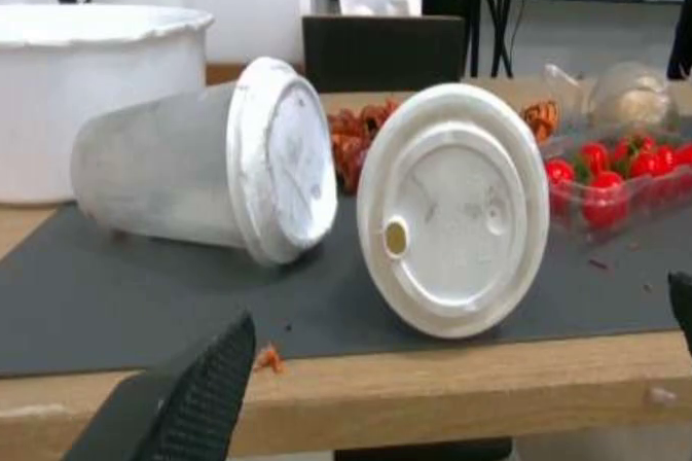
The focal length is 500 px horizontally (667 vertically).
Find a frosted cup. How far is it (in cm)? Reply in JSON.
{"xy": [223, 164], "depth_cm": 25.3}
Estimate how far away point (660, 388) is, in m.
0.235
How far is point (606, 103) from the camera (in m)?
0.517
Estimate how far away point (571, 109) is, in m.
0.591
